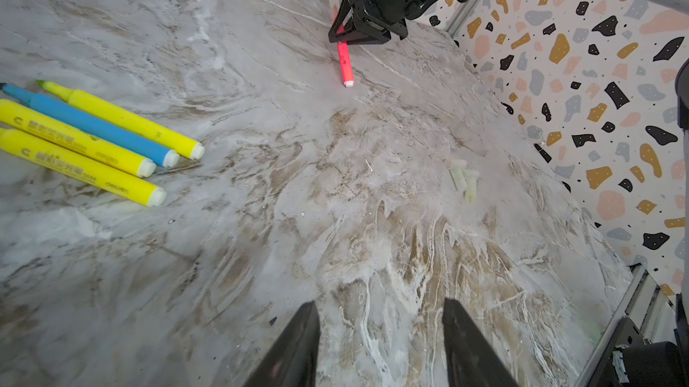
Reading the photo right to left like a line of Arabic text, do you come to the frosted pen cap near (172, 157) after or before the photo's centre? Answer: After
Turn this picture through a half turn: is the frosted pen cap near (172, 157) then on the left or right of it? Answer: Right
